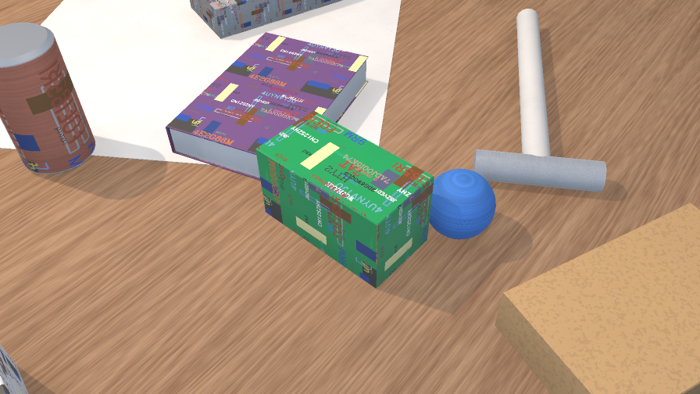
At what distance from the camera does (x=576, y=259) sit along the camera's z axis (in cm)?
44.3

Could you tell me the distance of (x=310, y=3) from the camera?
778mm

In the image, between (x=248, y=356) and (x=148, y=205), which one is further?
(x=148, y=205)

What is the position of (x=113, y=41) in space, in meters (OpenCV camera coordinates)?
(-0.280, -0.184, 0.738)

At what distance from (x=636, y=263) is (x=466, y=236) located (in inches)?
4.80

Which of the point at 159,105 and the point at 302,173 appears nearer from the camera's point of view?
the point at 302,173

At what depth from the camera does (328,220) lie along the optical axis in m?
0.47

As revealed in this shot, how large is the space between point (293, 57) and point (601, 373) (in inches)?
16.81

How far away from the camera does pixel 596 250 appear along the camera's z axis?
0.45 m

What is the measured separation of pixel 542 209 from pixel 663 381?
19.0 centimetres

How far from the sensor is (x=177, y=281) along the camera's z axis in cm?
48.5

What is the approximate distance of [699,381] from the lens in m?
0.38

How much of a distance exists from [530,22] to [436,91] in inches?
5.98

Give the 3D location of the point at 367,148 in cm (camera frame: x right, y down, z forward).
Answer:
(1.4, -3.8, 48.4)

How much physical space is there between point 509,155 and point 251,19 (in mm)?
370

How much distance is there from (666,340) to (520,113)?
276 millimetres

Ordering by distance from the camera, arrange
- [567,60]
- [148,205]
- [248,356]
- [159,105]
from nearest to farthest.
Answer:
1. [248,356]
2. [148,205]
3. [159,105]
4. [567,60]

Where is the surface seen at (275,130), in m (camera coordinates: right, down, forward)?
(-0.068, -0.061, 0.565)

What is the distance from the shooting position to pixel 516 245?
50.6 cm

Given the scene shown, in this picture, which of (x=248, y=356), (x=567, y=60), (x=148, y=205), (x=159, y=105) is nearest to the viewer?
(x=248, y=356)

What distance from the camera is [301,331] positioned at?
452 mm

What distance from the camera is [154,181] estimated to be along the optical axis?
0.57 metres

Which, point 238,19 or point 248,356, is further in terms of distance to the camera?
point 238,19
